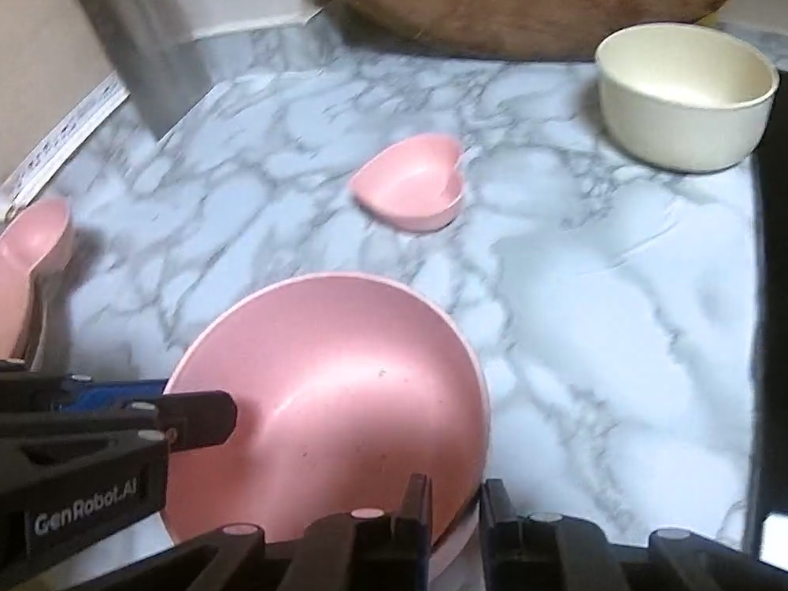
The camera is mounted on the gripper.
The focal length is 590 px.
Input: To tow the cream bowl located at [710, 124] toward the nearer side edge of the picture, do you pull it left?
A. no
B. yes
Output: A
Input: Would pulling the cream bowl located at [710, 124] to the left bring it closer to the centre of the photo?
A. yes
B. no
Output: A
